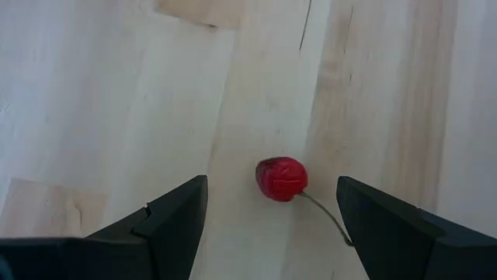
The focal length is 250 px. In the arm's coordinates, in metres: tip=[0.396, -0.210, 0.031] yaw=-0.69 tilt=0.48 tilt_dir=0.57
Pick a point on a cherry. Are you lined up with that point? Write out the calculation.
Cherry: pixel (281, 178)
Going straight down, the gripper lands at: (271, 185)
Offset right in the image: about 0.004 m
Offset up in the image: about 0.002 m
Image right, in the arm's axes = (cos(yaw), sin(yaw)) = (cos(-0.69), sin(-0.69)) = (0.771, -0.637)
Image up, in the arm's axes = (-sin(yaw), cos(yaw)) = (0.637, 0.771)
Move = offset right * image right + offset up * image up = 0.004 * (0.771, -0.637) + 0.002 * (0.637, 0.771) = (0.004, -0.001) m
New position = tip + move = (0.396, -0.210) + (0.004, -0.001) = (0.400, -0.211) m
Length of the move = sqrt(0.004^2 + (-0.001)^2) = 0.004 m
Lined up (within 0.02 m)? 0.004 < 0.02, so yes
